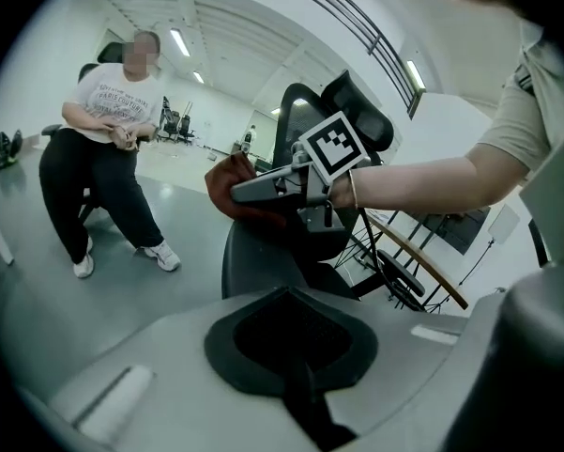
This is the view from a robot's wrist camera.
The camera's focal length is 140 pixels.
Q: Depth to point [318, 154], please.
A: 5.7 inches
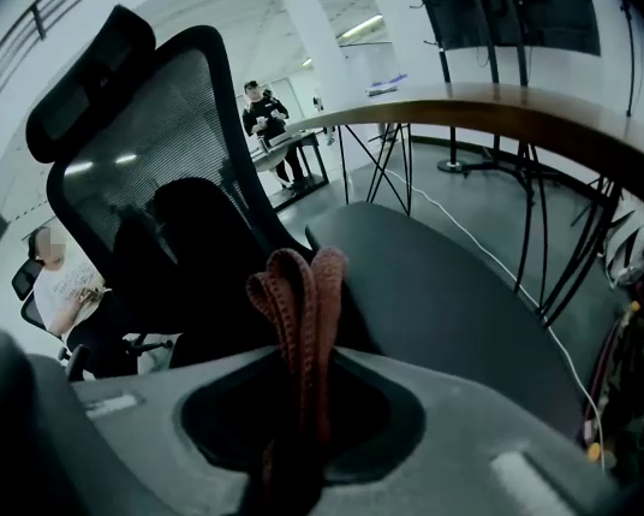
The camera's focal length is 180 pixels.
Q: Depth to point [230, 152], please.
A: 9.9 inches
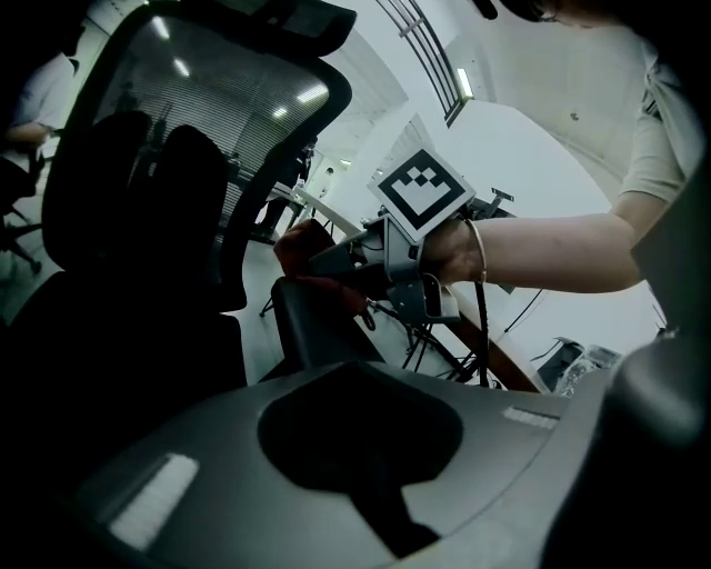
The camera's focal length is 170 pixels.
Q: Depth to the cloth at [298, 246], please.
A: 7.8 inches
